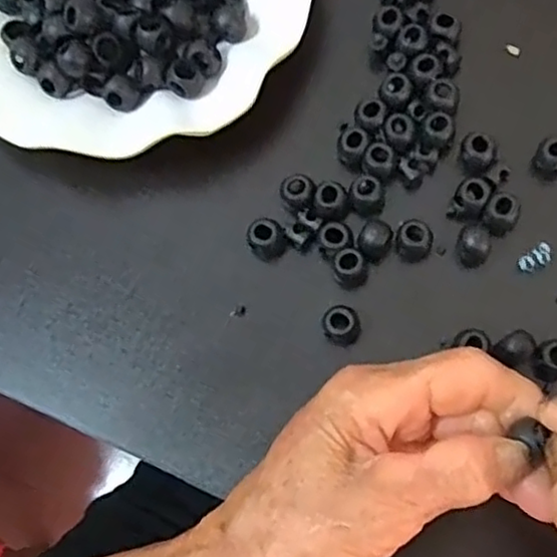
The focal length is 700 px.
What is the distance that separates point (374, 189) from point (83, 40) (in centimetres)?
14.1

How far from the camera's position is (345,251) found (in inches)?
11.56

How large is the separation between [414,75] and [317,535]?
0.204 metres

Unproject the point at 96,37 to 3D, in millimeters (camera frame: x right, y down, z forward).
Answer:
(-77, -103, 316)

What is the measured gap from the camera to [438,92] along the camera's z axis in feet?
1.025

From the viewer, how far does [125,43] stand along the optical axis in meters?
0.317

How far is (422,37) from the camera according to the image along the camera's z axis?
1.045 feet

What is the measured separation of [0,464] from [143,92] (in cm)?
132.5

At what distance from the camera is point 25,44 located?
0.331 meters

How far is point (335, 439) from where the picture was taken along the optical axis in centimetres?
22.6

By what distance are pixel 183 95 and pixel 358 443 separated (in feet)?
0.567

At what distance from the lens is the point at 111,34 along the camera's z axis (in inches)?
12.43

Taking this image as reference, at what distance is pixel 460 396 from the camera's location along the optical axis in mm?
232

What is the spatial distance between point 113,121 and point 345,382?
0.550ft

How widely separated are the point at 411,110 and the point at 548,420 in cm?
15.7

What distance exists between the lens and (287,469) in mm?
227

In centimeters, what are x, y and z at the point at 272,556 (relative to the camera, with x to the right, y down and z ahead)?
(-0.1, 8.9, 21.8)

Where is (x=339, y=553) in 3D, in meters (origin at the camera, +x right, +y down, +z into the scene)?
(0.020, 0.087, 0.212)
